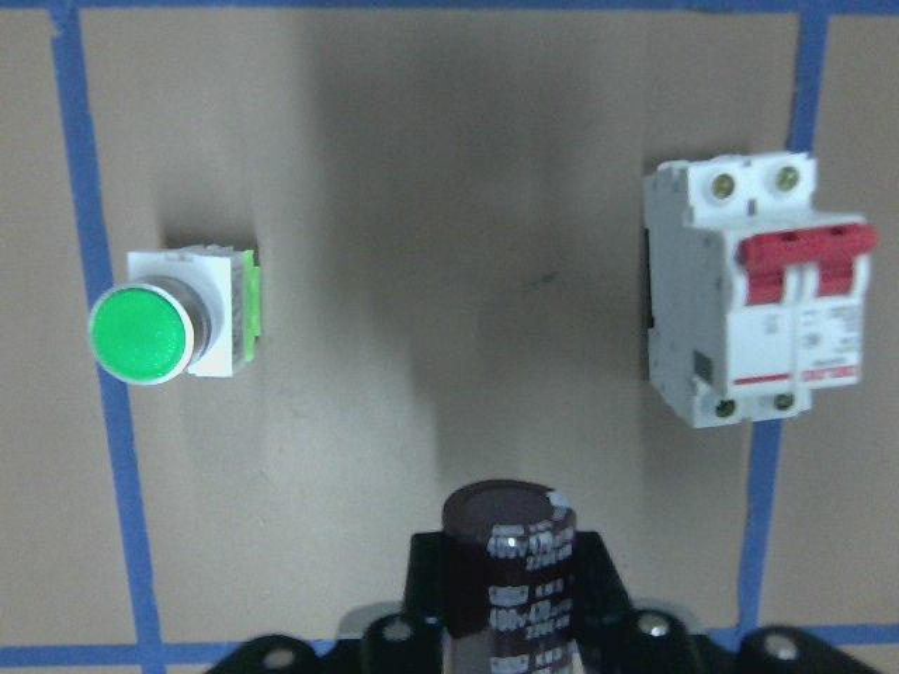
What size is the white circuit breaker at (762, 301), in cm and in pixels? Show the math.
Real size: about 7.6 cm
Opposite edges: (758, 155), (767, 419)
Apparent size = sqrt((767 - 758)^2 + (419 - 155)^2) = 264 px
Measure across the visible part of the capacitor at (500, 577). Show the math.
Real size: about 2.8 cm
Opposite edges: (445, 577), (573, 577)
Apparent size = 573 - 445 = 128 px
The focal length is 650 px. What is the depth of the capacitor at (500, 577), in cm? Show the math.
Depth = focal length * real size / apparent size = 650 * 2.8 / 128 = 14.2 cm
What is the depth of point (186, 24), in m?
0.202
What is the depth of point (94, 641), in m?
0.252
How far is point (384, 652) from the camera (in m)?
0.107
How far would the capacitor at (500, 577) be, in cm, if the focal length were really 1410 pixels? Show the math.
Depth = focal length * real size / apparent size = 1410 * 2.8 / 128 = 30.8 cm
